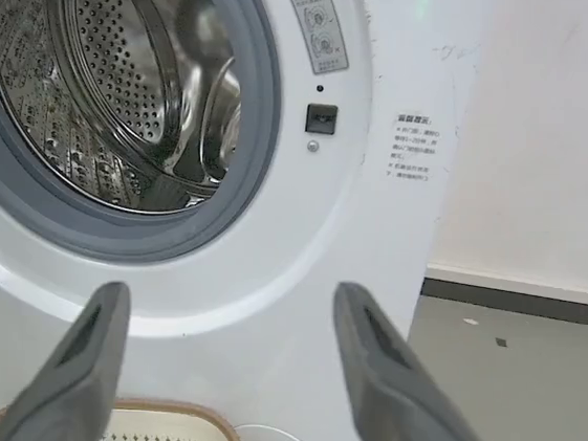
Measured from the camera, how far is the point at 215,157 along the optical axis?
0.840 metres

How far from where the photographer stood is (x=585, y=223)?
2.997 feet

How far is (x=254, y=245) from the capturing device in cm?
46.6

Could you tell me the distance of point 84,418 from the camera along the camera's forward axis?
7.9cm

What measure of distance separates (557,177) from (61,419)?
0.935 meters

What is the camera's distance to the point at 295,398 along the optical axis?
0.522m

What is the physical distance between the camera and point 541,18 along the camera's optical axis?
79.1cm

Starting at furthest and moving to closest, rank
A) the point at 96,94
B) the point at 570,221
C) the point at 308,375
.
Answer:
1. the point at 570,221
2. the point at 96,94
3. the point at 308,375

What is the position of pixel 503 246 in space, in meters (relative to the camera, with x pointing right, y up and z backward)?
(0.361, -0.048, -0.955)

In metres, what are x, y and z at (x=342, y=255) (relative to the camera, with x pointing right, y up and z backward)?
(0.038, -0.029, -0.432)

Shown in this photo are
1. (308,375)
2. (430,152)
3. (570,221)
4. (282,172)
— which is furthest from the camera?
(570,221)

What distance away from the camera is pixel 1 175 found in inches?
19.50

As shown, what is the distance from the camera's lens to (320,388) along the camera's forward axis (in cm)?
50.8

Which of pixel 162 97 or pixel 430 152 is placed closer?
pixel 430 152

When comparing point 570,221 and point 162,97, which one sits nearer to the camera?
point 162,97

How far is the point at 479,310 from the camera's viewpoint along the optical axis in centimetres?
102.2

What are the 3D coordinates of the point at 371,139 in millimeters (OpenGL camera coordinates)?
(53, 57, -385)

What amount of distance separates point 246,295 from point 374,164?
0.180 m

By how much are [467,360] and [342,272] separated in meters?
0.555

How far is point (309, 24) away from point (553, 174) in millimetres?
651

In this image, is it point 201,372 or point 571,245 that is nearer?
point 201,372

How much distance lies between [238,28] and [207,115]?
44.9 centimetres

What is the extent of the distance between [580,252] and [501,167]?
212 mm
